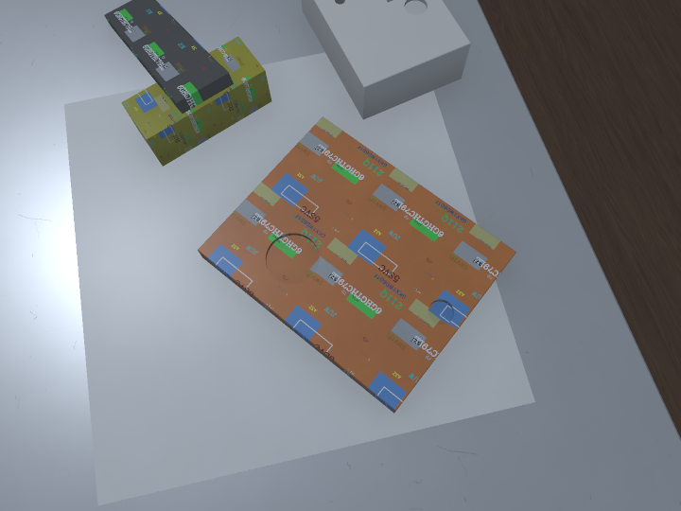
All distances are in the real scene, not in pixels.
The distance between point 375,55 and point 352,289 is 193 millimetres.
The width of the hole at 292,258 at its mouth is 42 millimetres.
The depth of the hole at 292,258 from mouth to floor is 4 millimetres.
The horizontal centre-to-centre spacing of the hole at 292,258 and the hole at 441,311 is 120 millimetres.
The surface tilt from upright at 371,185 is 90 degrees.
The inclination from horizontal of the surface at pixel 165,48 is 21 degrees.
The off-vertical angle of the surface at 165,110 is 90 degrees.
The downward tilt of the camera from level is 70 degrees.
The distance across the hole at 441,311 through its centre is 19 millimetres.
